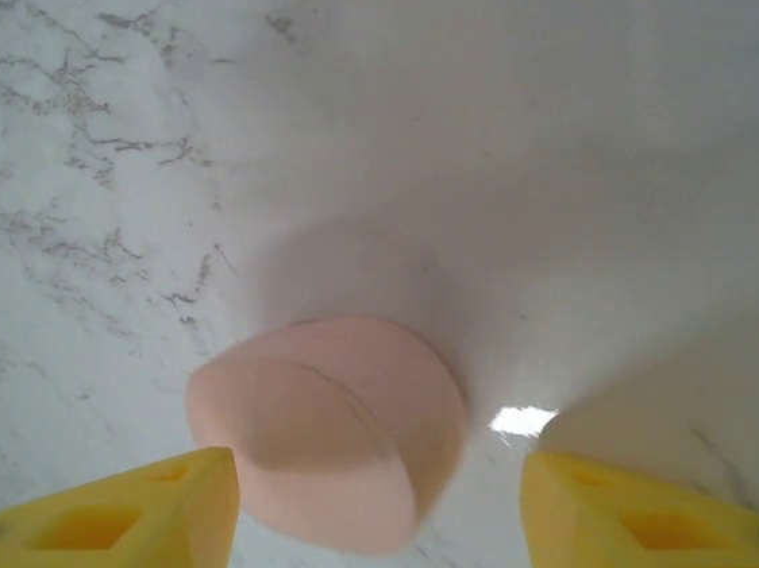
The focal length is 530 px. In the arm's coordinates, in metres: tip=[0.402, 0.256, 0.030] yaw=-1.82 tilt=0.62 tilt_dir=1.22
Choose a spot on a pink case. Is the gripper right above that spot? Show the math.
Pink case: at (328, 429)
Spot straight below the gripper: (379, 473)
Error right in the picture ≈ -0.004 m
Error up in the picture ≈ 0.013 m
Picture right, in the arm's axes = (cos(yaw), sin(yaw)) = (cos(-1.82), sin(-1.82)) = (-0.247, -0.969)
Picture up, in the arm's axes = (-sin(yaw), cos(yaw)) = (0.969, -0.247)
Move = error right · picture right + error up · picture up = -0.004 · (-0.247, -0.969) + 0.013 · (0.969, -0.247) = (0.014, 0.001) m
Target = tip + move = (0.402, 0.256) + (0.014, 0.001) = (0.416, 0.257) m
Distance to move = √(0.014² + 0.001²) = 0.014 m
Lined up (within 0.02 m)? 0.014 < 0.02, so yes
